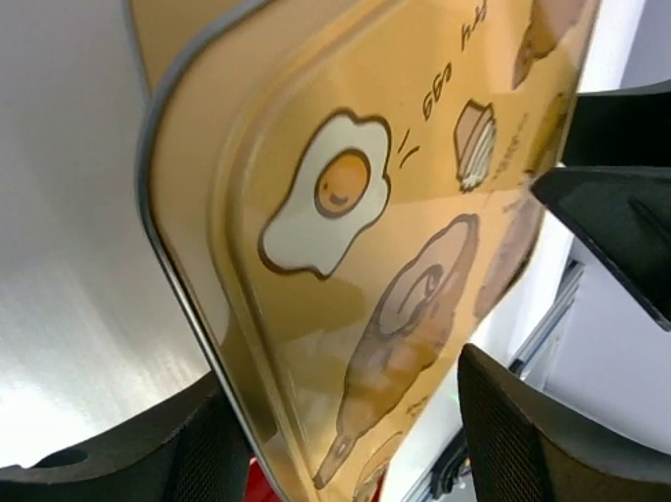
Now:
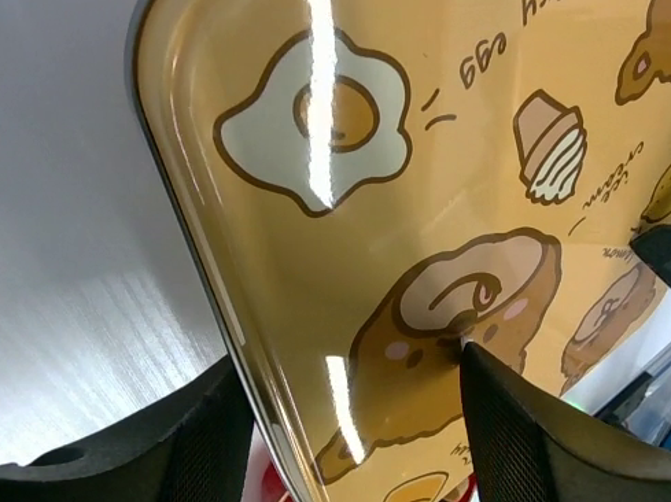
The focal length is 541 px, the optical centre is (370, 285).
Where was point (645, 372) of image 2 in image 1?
[518, 359]
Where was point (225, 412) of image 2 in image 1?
on the gripper
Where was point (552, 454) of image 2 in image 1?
on the gripper
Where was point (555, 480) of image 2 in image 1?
on the gripper
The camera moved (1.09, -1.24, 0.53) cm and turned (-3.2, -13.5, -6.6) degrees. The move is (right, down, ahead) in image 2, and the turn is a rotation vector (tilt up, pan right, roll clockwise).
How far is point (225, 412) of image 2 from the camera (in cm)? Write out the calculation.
In image 1: it moves with the camera, so can't triangulate
Depth ≈ 10.5 cm
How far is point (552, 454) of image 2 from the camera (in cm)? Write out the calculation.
In image 1: it moves with the camera, so can't triangulate
Depth ≈ 7.4 cm
